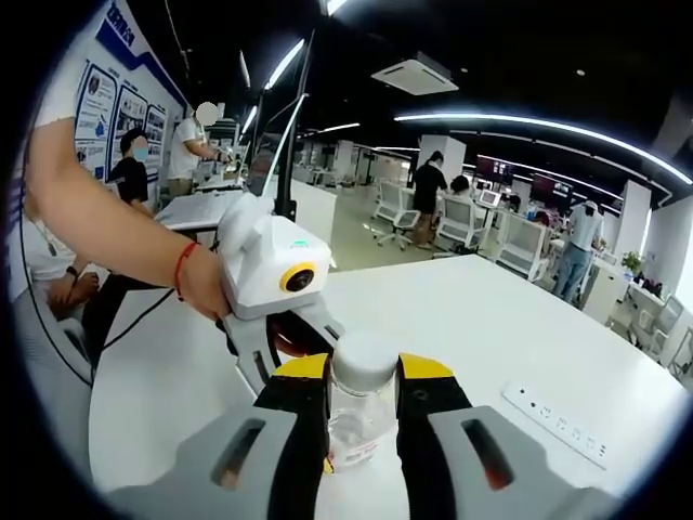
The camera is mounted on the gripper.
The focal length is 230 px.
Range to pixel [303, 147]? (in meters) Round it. 4.7
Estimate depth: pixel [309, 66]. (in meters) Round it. 0.4
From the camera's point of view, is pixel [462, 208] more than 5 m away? nope
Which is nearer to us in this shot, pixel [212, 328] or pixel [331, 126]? pixel [212, 328]
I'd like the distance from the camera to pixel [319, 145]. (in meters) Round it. 4.7
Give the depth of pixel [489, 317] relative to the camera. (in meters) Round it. 0.5
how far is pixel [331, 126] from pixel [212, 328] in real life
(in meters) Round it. 5.3
